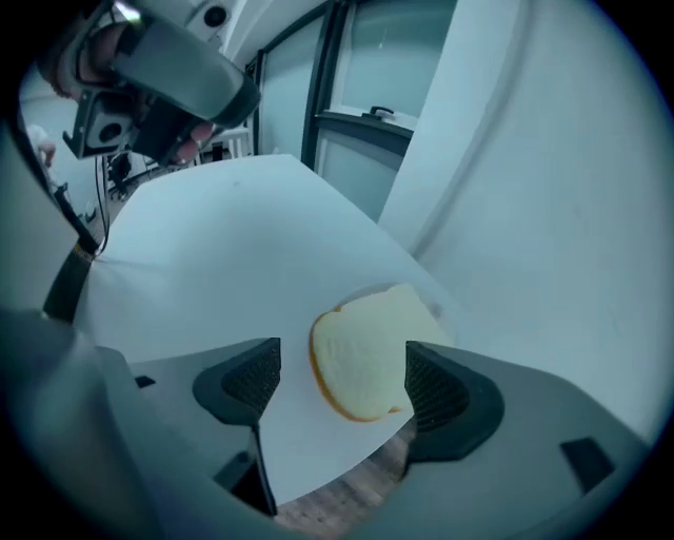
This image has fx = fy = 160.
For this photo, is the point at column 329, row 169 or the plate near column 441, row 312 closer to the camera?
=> plate near column 441, row 312
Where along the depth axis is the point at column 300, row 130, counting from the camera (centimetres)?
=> 102.4
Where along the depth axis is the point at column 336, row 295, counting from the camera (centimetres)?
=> 20.9
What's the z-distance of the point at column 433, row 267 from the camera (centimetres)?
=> 35.0
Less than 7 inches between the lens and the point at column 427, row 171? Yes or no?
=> No.
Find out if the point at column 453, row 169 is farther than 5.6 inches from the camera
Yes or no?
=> Yes.
